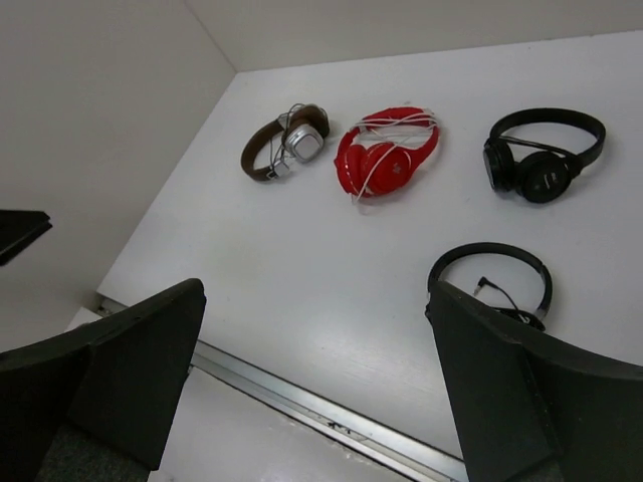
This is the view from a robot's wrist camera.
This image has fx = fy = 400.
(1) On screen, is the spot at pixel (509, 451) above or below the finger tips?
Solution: below
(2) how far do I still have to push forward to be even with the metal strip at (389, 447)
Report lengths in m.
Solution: 0.032m
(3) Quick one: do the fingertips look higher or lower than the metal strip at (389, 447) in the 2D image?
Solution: higher
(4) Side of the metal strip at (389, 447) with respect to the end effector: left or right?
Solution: right
